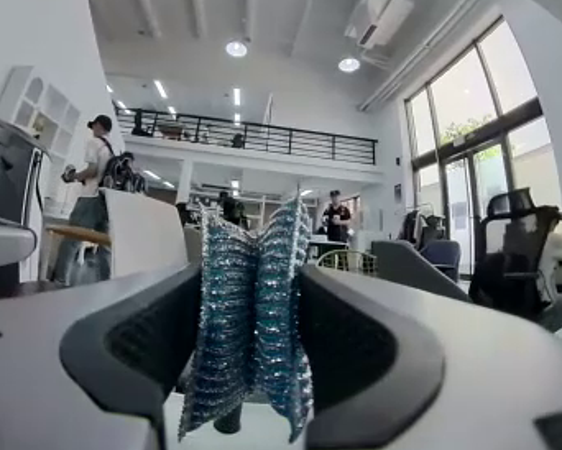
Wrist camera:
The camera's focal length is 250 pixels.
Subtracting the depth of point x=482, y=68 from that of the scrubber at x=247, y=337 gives -3.01 meters.
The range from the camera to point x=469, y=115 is 3.66 meters.
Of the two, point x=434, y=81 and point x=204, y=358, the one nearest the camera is point x=204, y=358.
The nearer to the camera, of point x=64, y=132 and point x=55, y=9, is point x=55, y=9.
